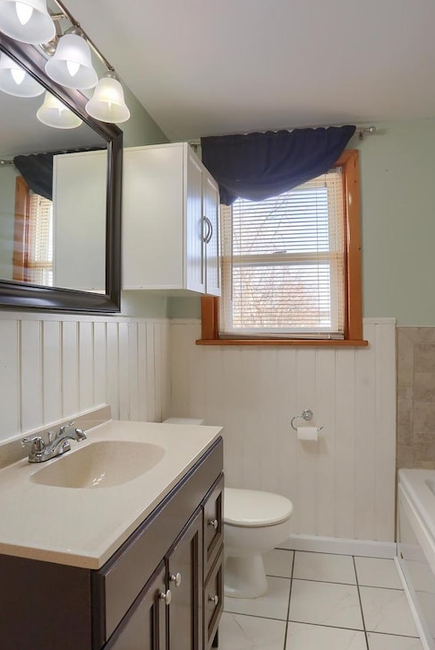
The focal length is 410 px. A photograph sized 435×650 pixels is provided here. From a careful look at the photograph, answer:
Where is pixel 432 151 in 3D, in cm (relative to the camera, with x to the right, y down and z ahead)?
(120, -96, 234)

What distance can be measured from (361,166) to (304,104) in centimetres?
49

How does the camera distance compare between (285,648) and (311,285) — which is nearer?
(285,648)

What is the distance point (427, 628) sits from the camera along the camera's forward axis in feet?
5.53

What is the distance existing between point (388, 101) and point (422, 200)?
55 cm

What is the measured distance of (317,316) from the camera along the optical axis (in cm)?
248

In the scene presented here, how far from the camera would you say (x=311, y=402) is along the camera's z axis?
7.92 ft

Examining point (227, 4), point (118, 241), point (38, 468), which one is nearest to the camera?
point (38, 468)

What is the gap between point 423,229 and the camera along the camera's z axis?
234 centimetres

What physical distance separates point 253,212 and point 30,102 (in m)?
1.49

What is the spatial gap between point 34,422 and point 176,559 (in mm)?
618

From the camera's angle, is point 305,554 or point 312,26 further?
point 305,554

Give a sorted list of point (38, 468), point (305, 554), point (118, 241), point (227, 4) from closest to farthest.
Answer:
point (38, 468) < point (227, 4) < point (118, 241) < point (305, 554)

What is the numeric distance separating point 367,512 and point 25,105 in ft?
8.25

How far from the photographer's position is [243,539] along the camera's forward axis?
1863 mm

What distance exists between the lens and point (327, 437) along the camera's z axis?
2.40 metres

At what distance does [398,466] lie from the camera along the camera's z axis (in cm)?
234

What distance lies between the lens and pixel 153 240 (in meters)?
1.84

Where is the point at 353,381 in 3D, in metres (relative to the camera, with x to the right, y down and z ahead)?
(0.78, 0.33, 2.37)

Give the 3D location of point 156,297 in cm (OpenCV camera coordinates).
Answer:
(-35, -16, 238)

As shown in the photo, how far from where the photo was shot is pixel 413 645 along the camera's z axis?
5.50ft

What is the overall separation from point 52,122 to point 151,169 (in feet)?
1.66

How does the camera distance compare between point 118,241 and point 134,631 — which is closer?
point 134,631
